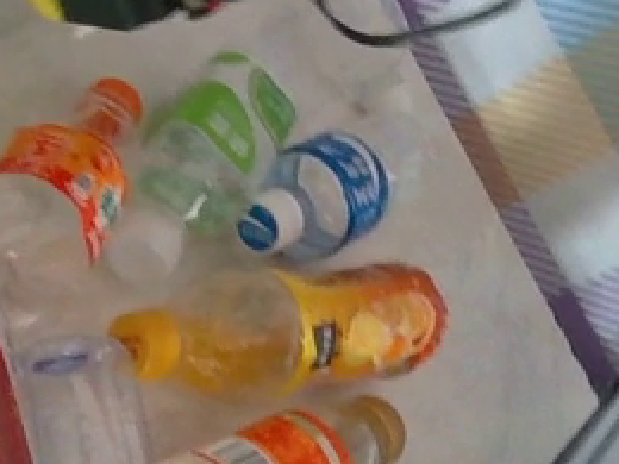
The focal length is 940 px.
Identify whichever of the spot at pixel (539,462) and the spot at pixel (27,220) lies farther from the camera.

spot at pixel (539,462)

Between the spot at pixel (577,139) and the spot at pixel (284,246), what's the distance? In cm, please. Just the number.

39.7

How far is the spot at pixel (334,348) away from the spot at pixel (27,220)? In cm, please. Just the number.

16.6

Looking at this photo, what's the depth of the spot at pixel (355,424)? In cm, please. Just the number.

44.1

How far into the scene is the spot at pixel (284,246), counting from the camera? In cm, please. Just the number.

48.5

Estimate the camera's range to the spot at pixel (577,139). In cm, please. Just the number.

79.9

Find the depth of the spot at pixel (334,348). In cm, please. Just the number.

44.4

